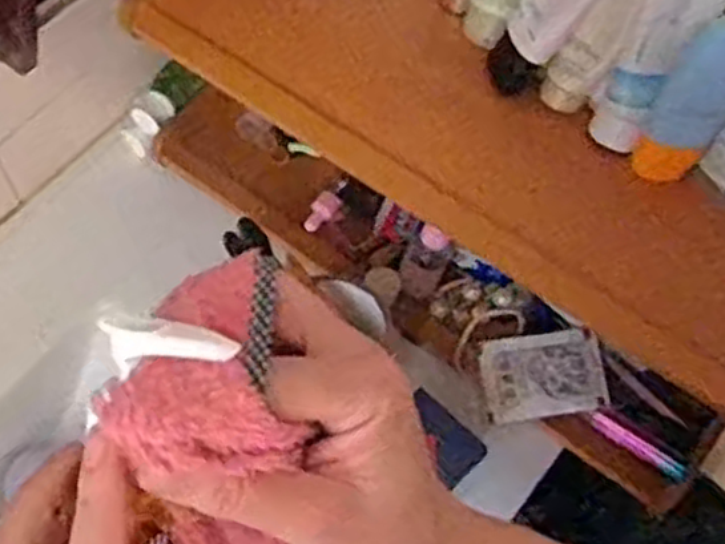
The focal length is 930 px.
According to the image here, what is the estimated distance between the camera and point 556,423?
66.2 centimetres

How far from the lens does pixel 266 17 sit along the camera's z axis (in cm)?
64.1

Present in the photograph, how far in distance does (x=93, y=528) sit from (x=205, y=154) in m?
0.520

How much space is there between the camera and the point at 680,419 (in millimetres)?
680

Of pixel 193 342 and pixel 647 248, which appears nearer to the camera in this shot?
pixel 193 342

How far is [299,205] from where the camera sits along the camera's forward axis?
0.750m

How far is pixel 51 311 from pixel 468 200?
393mm

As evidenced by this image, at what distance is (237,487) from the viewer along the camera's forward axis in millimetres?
283

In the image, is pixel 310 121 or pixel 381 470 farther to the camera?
pixel 310 121

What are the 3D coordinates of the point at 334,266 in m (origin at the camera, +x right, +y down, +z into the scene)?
(-0.022, -0.004, 0.722)

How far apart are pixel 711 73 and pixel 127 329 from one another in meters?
0.389

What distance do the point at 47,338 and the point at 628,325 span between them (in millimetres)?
476

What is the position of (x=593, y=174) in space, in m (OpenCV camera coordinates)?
(0.141, -0.059, 0.583)

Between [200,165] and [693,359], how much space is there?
41.4cm

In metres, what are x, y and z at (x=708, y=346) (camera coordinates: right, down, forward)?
(0.193, 0.042, 0.537)

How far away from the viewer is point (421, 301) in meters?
0.701

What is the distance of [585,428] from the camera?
65.7cm

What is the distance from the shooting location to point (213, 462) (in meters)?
0.274

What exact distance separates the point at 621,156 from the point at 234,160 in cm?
31.7

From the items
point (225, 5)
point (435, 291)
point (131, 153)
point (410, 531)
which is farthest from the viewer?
point (131, 153)

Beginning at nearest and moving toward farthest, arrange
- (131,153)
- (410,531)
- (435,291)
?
(410,531) → (435,291) → (131,153)

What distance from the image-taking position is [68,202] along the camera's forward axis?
780mm

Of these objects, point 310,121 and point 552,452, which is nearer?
point 310,121
